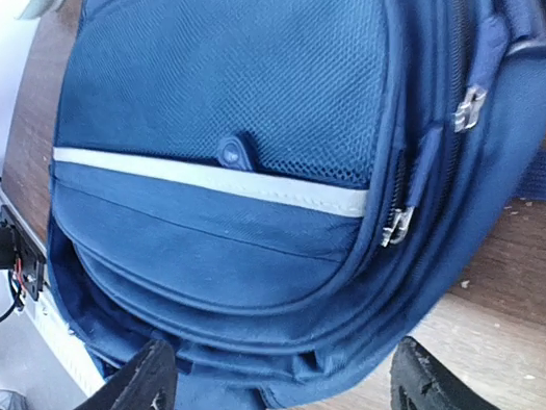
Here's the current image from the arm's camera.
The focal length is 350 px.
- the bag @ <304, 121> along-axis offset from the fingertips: 59 mm
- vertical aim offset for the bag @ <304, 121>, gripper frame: up 53 mm
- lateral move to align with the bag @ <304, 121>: right 8 mm
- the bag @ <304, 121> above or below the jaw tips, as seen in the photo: above
